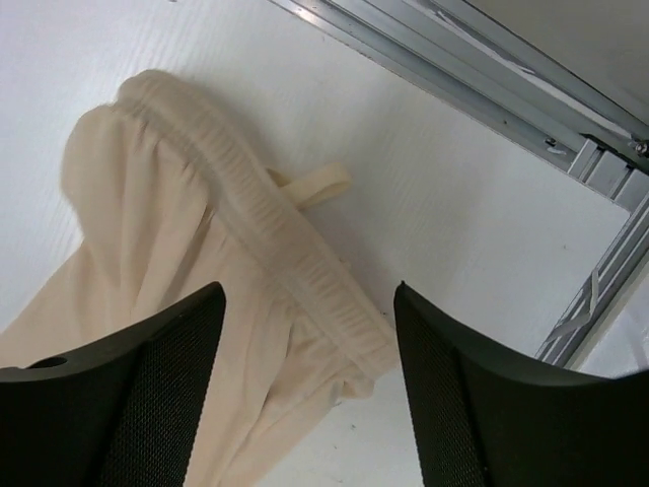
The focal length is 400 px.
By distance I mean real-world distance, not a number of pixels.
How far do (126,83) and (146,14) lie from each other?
3.9cm

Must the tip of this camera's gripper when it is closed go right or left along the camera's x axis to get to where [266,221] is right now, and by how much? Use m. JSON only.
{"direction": "left", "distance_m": 0.025}

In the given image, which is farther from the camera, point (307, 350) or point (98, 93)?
point (307, 350)

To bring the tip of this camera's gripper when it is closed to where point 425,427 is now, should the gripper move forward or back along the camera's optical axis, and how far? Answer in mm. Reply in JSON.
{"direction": "back", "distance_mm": 41}

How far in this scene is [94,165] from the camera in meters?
0.20

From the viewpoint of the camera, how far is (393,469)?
318 millimetres

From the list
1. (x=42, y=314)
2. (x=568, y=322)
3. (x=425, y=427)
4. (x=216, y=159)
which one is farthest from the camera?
(x=568, y=322)

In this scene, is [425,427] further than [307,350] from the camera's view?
No

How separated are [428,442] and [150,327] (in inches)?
3.10

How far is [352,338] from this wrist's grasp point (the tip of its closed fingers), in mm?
97

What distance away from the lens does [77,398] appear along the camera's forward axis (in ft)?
0.21

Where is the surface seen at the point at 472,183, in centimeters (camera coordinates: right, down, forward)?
(9.3, -4.2, 25.0)

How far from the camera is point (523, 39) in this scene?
0.25 metres

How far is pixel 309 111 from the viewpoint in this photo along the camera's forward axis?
22.2 cm

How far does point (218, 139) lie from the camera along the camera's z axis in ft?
0.65

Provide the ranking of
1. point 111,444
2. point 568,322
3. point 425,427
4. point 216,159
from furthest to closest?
point 568,322, point 216,159, point 425,427, point 111,444

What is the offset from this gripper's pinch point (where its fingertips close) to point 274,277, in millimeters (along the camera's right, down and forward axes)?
(-22, -1, 77)

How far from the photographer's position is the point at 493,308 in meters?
0.28

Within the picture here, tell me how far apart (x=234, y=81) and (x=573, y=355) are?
1.046 feet

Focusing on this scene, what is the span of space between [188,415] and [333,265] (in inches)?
4.98

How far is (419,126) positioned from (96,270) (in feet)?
0.67

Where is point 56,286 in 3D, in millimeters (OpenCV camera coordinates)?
(-158, 22, 232)

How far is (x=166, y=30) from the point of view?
0.20 meters

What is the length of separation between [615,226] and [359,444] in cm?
24.5

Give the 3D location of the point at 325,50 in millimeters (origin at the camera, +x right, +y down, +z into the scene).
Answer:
(0, -108, 213)

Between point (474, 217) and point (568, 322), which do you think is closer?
point (474, 217)

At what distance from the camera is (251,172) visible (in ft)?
0.68
